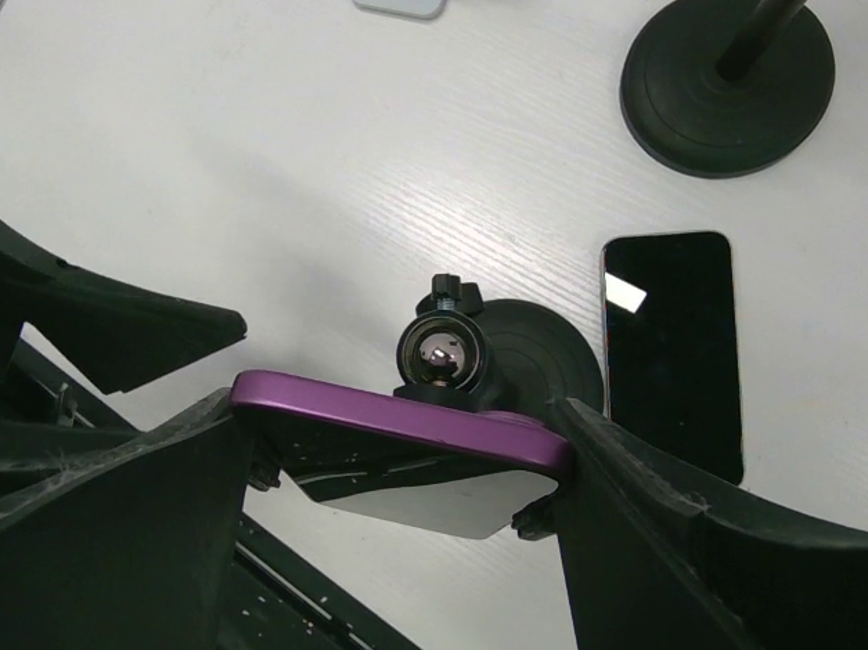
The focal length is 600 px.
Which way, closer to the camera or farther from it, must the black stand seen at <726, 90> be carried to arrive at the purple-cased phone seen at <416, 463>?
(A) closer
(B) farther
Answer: A
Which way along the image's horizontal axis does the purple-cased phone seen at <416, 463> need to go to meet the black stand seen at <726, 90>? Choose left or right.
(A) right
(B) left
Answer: A
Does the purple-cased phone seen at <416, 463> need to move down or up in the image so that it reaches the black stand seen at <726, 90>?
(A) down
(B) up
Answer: B
